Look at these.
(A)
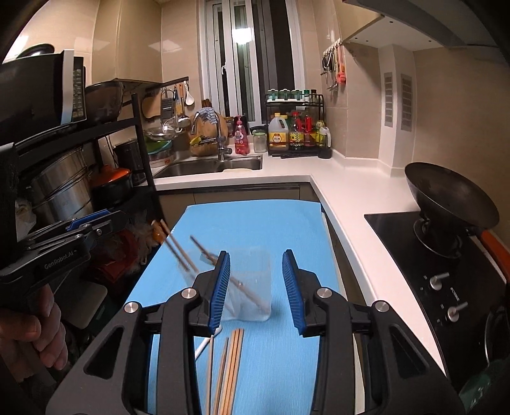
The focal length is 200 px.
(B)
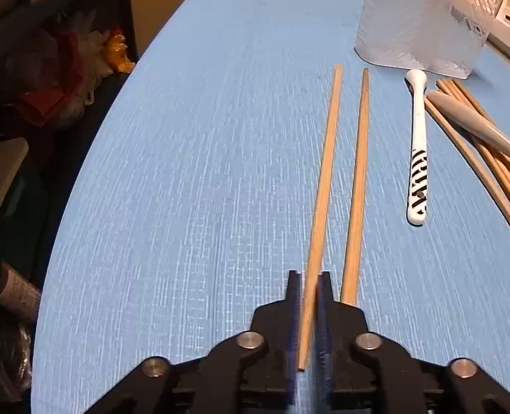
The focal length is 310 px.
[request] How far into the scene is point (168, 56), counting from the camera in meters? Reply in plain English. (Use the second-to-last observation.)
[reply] I'd estimate 1.050 m.
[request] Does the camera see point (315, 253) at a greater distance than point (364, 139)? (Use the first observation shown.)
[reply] No.
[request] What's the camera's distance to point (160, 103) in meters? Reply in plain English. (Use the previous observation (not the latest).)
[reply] The depth is 1.233 m.
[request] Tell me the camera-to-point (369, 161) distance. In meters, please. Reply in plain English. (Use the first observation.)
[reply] Around 0.937 m.
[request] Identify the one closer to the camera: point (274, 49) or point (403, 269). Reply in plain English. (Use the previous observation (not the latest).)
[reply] It looks like point (403, 269) is nearer.
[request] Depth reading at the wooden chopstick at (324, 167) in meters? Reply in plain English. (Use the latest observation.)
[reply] I'd say 0.174 m.
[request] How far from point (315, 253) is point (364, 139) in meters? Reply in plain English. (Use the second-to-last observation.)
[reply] Around 0.762 m.
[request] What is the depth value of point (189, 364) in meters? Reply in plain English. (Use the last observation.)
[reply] Roughly 0.078 m from the viewpoint.
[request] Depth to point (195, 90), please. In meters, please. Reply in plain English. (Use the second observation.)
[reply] It's 0.222 m away.
